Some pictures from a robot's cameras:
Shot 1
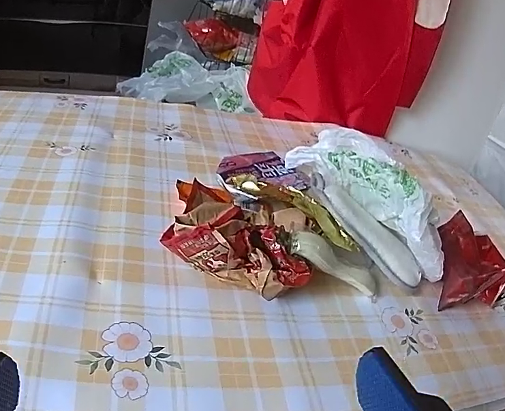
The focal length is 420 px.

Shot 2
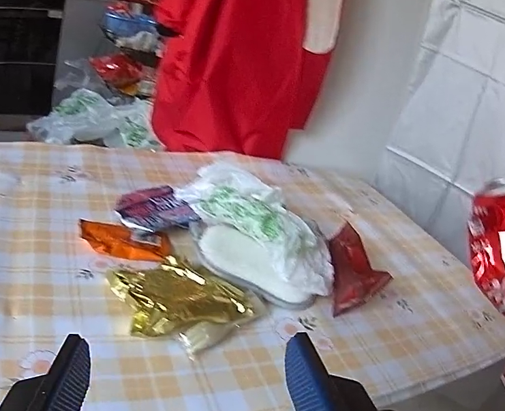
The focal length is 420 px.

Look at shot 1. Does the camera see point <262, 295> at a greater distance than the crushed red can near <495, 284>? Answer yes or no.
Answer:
No
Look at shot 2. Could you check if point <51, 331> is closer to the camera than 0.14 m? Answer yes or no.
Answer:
No
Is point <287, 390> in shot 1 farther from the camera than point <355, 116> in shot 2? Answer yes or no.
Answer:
No
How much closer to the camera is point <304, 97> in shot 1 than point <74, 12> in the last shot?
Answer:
0.921 m
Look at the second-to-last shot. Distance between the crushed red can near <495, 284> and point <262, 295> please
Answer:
0.303 m
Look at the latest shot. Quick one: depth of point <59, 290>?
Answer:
0.390 m
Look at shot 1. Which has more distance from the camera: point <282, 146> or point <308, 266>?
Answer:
Point <282, 146>
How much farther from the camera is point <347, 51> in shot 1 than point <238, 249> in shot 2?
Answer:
0.225 m
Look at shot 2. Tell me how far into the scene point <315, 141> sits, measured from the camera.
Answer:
0.954 m
